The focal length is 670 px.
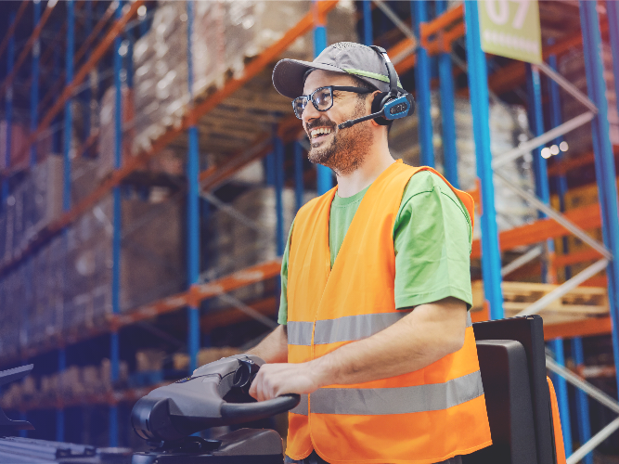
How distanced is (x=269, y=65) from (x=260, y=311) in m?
3.21

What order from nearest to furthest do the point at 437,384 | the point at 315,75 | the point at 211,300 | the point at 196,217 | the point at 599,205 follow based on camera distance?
the point at 437,384
the point at 315,75
the point at 599,205
the point at 196,217
the point at 211,300

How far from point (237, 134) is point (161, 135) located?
3.02 ft

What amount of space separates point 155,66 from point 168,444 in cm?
774

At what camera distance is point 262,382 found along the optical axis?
140cm

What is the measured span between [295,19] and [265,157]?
3.05 m

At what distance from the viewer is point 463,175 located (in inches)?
235

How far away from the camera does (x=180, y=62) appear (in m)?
7.77

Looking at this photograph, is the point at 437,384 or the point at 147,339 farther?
the point at 147,339

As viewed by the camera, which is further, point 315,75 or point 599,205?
point 599,205

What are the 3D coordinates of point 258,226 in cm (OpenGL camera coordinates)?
(-59, 6, -776)

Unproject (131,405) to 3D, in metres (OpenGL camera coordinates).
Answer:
(-2.46, -2.39, -9.32)

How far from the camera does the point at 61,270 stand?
10.4 m

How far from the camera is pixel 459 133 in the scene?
20.1 ft

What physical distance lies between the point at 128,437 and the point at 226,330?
89.5 inches

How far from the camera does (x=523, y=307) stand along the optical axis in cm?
456

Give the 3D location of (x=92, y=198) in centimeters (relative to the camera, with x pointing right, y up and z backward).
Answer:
(-322, 50, -1001)

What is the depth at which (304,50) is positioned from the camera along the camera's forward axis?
6.44m

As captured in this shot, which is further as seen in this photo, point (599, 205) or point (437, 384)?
point (599, 205)

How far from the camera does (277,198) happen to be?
7953mm

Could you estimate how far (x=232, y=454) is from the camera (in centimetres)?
126

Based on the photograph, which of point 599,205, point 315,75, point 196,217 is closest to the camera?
point 315,75

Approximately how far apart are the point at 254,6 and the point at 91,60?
5162 mm
